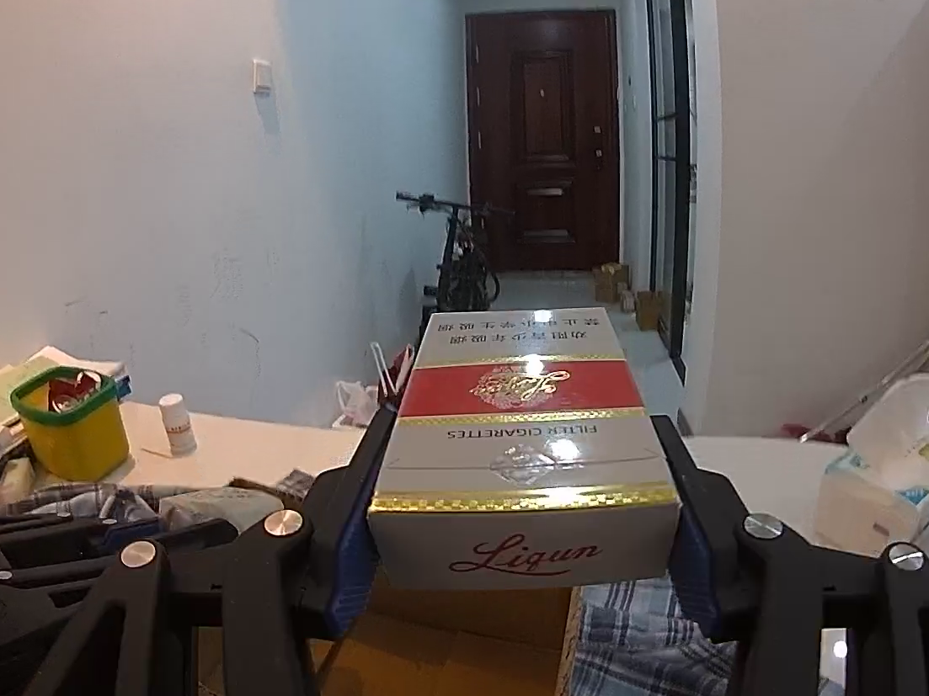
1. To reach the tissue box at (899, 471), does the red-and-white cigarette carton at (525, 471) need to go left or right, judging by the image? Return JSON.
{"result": "right"}
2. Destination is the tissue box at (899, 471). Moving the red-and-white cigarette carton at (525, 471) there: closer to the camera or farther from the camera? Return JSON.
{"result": "farther"}
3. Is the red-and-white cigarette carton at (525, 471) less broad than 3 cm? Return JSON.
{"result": false}
